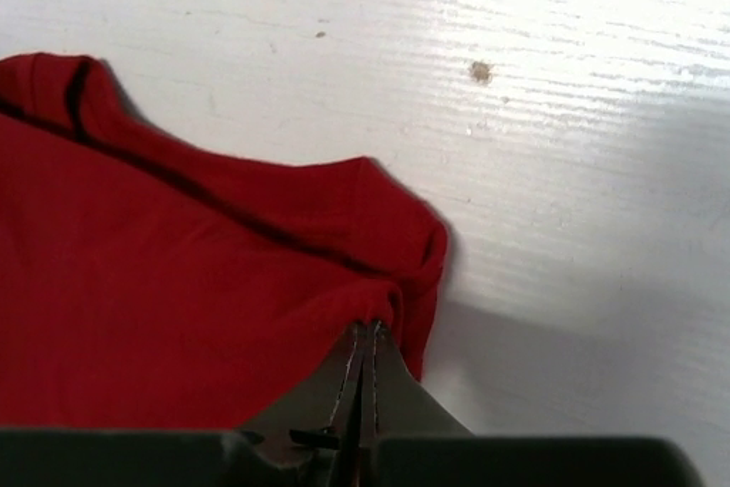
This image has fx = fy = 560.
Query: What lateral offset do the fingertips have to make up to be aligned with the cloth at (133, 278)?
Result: 96mm to the left
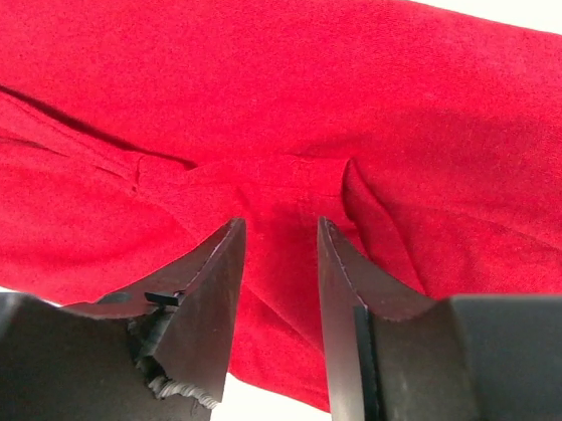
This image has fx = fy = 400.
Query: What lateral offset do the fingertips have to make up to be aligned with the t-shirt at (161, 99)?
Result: 61mm to the left
